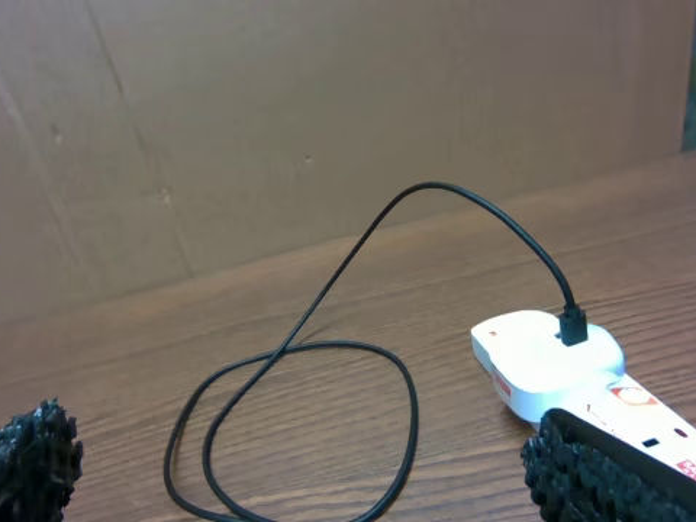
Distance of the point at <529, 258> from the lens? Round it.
19 inches
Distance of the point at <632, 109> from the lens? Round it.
24 inches
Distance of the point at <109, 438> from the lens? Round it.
15 inches
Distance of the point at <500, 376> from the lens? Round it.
12 inches
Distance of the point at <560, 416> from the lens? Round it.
4 inches
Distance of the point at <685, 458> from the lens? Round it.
10 inches
